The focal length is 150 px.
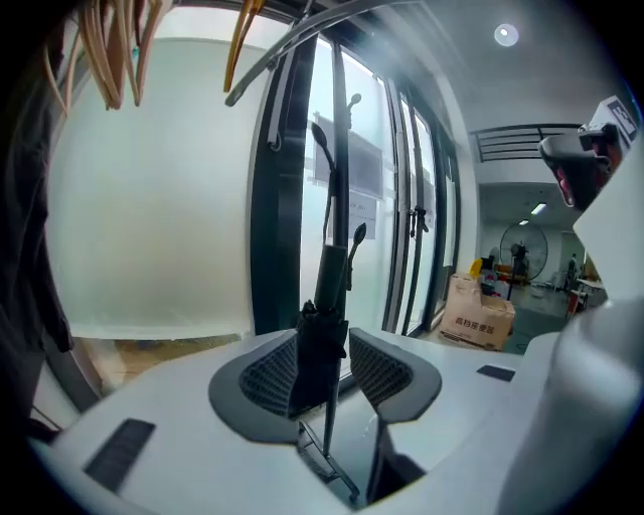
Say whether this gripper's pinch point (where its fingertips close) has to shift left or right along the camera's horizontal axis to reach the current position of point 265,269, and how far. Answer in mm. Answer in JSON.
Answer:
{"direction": "left", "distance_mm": 178}

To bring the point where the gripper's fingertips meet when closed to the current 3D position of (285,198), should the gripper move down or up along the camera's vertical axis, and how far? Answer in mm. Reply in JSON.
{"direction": "up", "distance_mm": 242}

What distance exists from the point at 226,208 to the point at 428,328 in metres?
2.03

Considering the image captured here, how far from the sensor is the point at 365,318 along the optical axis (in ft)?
2.63

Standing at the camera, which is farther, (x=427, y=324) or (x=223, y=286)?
(x=427, y=324)

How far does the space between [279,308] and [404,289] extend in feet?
2.76

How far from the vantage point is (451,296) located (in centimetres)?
127.1

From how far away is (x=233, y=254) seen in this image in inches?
16.49

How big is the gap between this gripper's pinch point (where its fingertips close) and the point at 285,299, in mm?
403

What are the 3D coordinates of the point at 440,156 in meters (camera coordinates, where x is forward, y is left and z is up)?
(1.182, -1.225, 1.056)

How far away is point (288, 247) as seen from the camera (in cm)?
48.2

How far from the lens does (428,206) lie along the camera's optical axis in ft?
3.68

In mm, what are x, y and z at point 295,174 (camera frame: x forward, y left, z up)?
(473, 94, 280)

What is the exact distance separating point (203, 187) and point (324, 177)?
16.23 inches

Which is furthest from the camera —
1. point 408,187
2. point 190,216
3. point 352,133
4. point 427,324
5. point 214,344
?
point 427,324

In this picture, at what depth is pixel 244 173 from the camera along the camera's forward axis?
40.0 centimetres

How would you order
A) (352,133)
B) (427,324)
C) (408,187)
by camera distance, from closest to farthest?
1. (352,133)
2. (408,187)
3. (427,324)

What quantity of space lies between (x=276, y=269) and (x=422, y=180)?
1.06m

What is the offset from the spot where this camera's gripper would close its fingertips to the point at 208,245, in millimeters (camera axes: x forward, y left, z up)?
(265, 336, 85)

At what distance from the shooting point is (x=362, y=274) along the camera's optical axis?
728mm

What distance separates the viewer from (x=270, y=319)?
0.45 meters

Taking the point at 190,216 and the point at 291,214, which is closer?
the point at 190,216

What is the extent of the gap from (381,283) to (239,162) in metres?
0.86

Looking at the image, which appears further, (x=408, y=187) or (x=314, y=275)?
(x=408, y=187)

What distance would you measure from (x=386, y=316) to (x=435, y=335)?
1.06m

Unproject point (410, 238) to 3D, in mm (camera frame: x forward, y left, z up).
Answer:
(898, -559, 117)

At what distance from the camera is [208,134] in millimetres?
315
